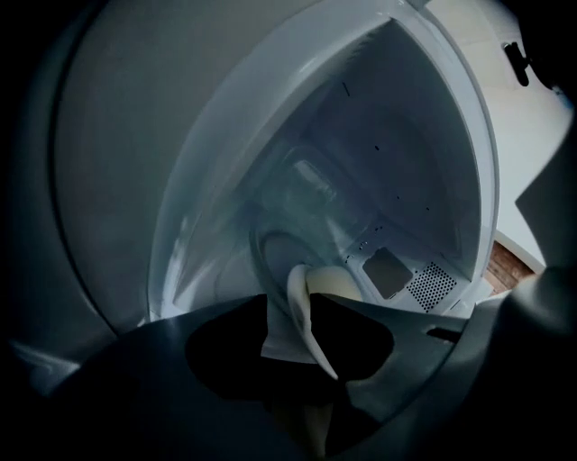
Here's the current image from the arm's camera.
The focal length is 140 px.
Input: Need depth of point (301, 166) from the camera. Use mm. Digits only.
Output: 276
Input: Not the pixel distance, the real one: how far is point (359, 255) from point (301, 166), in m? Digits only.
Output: 0.256
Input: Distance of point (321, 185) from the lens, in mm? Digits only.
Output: 297
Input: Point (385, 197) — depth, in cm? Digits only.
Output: 23.1
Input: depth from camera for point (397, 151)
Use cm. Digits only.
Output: 12.3
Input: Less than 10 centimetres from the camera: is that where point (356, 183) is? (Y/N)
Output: N
